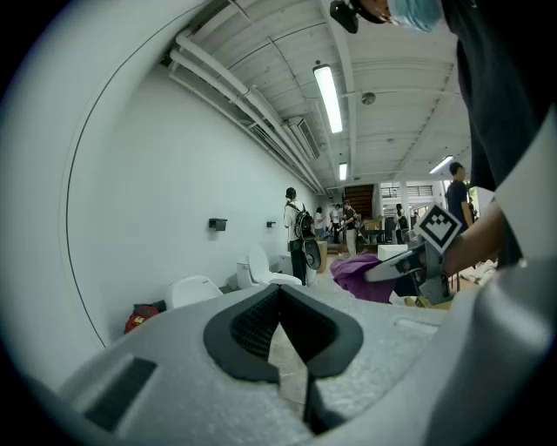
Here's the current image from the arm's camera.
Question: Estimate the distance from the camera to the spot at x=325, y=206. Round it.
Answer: Relative to the camera, the spot at x=325, y=206 sits at a depth of 5.6 metres.

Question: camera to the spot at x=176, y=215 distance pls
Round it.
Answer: By my estimate, the spot at x=176, y=215 is 1.0 metres from the camera.

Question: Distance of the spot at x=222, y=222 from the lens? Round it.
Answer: From the viewpoint of this photo, the spot at x=222, y=222 is 1.4 metres away.

